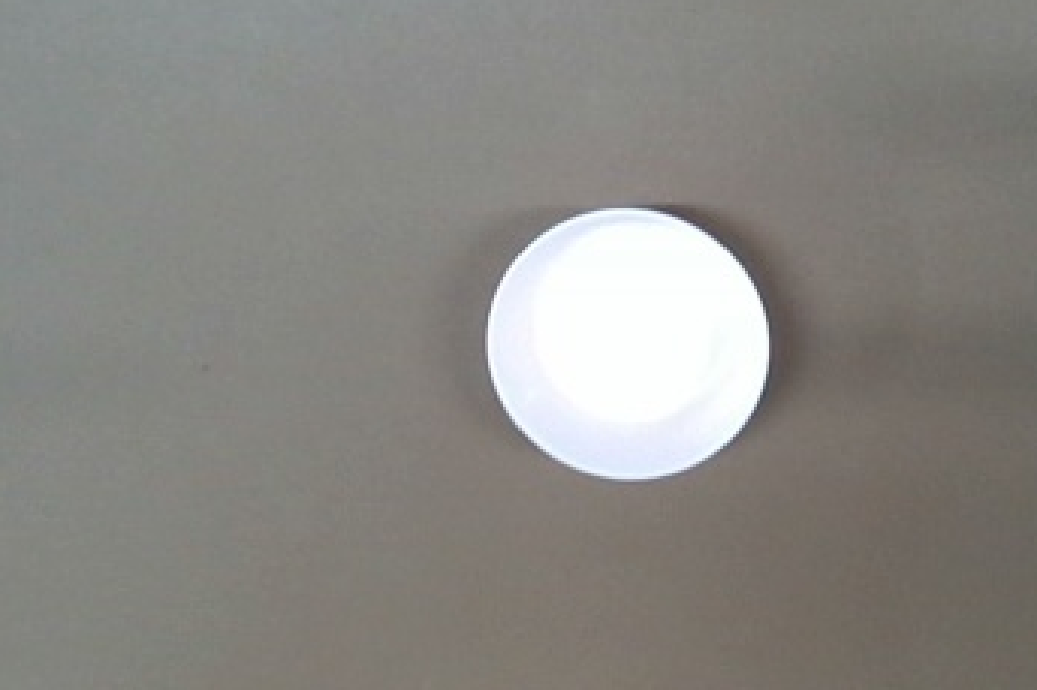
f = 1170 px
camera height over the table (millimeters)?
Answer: about 517 millimetres
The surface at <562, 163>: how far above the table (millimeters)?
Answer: about 0 millimetres
